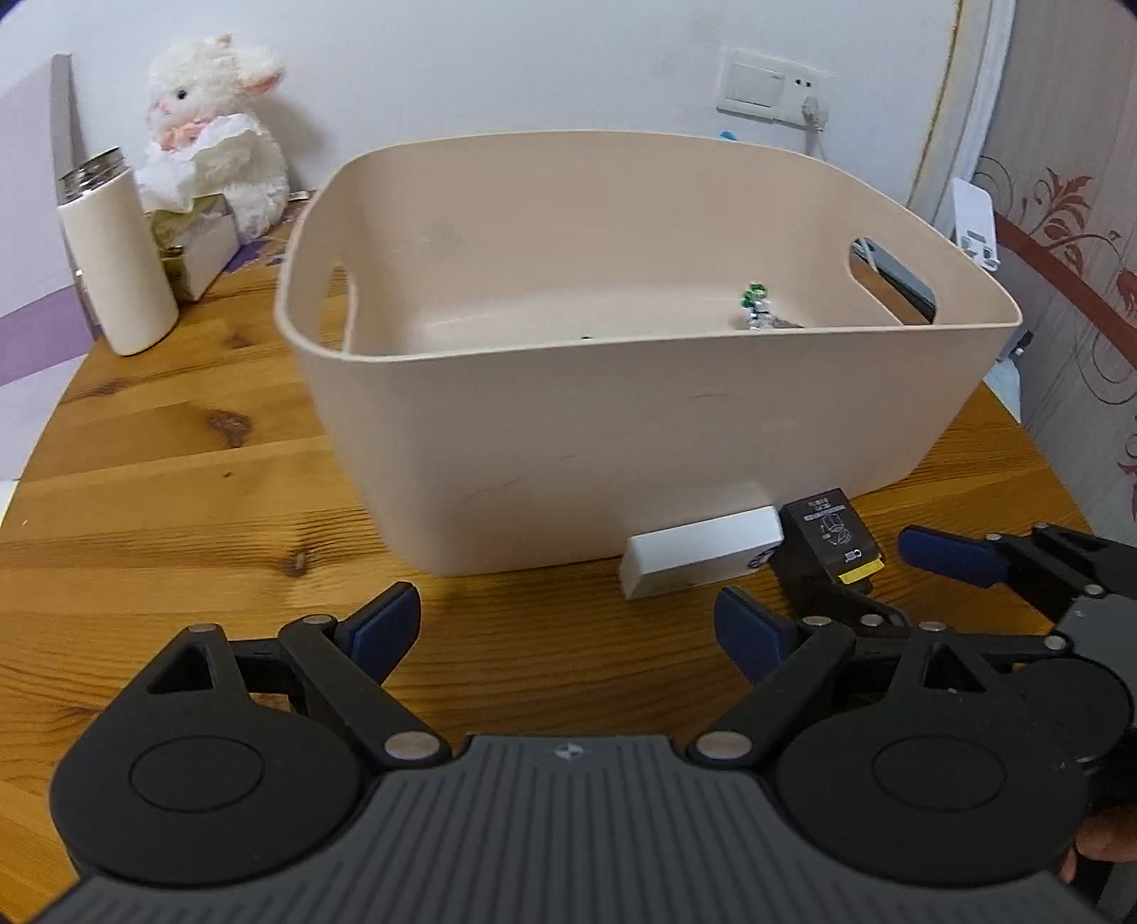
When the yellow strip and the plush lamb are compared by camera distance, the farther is the plush lamb.
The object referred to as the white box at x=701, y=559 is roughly 2.6 inches long.
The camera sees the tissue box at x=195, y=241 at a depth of 13.0 inches.
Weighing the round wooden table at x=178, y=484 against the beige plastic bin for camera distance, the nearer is the beige plastic bin.
